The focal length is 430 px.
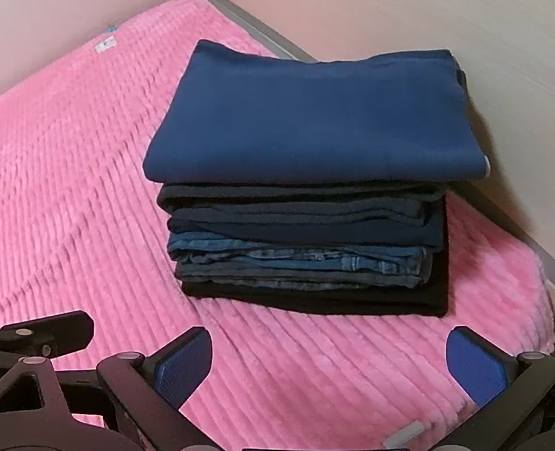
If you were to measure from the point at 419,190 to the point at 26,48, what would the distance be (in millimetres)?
1388

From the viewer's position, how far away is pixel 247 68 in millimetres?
488

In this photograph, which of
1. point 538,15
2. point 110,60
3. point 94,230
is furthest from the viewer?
point 110,60

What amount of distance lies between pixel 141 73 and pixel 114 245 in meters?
0.524

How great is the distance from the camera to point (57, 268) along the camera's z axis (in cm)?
65.1

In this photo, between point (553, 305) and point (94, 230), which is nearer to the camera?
point (553, 305)

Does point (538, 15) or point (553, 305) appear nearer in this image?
point (538, 15)

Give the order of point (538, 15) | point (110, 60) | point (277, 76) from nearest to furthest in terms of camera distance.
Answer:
point (538, 15)
point (277, 76)
point (110, 60)

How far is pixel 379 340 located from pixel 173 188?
0.926 ft

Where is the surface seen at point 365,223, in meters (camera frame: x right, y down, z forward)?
(0.086, -0.002, 0.414)

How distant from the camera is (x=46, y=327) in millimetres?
217

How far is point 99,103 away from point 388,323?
828 millimetres

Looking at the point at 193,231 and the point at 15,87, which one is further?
the point at 15,87

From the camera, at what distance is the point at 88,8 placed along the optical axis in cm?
120.6

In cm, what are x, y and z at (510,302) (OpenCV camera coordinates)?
(27.9, 9.4, 45.9)

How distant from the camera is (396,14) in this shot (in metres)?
0.539

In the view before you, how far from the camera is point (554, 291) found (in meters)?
0.473

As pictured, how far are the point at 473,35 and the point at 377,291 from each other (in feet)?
1.054

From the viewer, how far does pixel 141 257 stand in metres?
0.628

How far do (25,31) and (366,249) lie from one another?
1352 mm

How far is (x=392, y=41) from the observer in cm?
57.9

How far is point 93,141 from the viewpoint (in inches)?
33.27

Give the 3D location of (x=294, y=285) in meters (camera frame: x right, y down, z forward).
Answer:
(0.019, 0.070, 0.497)
